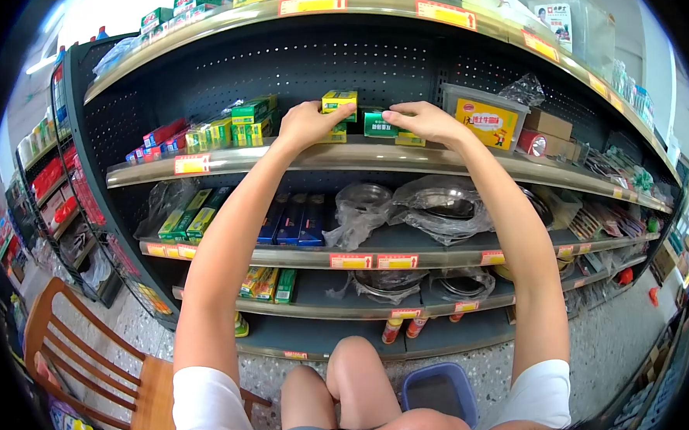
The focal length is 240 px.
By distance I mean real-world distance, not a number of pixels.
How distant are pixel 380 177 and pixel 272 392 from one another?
97.2 centimetres

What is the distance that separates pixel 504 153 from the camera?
1.410 ft

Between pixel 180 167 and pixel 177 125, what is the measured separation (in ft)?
0.697

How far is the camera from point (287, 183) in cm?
70.3

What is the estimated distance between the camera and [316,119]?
315 mm

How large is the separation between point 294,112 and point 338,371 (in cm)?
62.7

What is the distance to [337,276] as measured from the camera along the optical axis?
2.444 ft

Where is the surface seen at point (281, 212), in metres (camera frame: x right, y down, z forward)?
(-0.164, -0.008, 0.604)

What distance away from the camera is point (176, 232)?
1.806 feet

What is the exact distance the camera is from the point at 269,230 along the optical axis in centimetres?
55.4

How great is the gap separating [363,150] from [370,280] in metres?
0.431

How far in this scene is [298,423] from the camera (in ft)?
1.617

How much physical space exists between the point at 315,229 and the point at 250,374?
2.739 ft

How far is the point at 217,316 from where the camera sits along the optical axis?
0.701 feet

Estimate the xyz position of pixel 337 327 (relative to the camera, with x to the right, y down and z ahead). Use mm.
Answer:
(-31, 442, 862)

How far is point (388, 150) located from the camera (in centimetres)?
43.3

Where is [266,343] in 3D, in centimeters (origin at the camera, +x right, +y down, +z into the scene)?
(-34.6, 55.7, 89.1)
